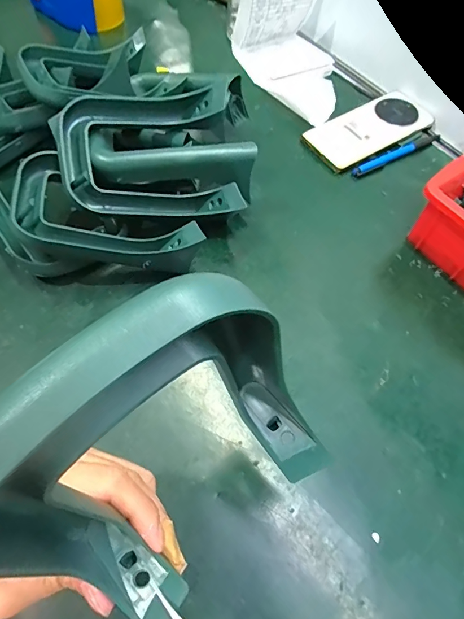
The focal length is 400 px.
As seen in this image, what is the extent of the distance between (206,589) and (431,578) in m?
0.156

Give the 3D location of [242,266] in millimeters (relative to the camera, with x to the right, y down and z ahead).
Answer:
(11, -44, 411)

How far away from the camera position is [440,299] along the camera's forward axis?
1.309 feet

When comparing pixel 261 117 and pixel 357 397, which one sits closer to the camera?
pixel 357 397

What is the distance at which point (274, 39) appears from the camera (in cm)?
59.9

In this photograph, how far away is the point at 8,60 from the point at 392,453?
0.600 metres

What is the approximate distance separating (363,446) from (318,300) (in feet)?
0.453

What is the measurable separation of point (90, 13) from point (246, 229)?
0.444 metres

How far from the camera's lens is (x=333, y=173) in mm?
483

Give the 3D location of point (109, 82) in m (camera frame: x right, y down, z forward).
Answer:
(-0.140, -0.258, 0.459)

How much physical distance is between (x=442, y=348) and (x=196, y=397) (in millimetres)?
229

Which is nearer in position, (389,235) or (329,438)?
(329,438)

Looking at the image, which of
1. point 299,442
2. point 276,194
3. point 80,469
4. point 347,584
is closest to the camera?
point 80,469

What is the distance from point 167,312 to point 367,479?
26.8 centimetres

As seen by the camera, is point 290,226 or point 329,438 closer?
point 329,438

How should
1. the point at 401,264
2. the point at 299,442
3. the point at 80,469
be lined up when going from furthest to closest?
1. the point at 401,264
2. the point at 299,442
3. the point at 80,469

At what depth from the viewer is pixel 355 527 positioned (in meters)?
0.292

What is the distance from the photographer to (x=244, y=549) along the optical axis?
0.281 meters

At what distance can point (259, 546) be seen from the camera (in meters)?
0.282

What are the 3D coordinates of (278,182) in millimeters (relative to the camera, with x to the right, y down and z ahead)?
(54, -149, 474)

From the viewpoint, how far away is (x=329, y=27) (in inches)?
23.07

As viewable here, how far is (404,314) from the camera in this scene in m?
0.389

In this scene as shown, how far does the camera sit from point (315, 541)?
0.286 m
